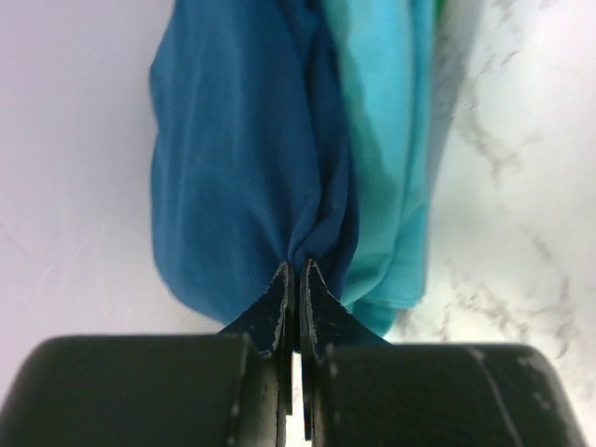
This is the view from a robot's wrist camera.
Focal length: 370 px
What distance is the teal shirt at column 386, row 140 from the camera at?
Around 14.9 cm.
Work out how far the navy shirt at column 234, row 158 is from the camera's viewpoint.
Around 16.8 cm.
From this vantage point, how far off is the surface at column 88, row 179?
Around 32.4 cm.
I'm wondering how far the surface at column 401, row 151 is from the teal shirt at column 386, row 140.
Around 0.8 cm.
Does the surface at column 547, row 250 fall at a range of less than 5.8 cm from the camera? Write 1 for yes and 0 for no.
0
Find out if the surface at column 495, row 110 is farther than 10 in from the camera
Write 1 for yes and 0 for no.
0
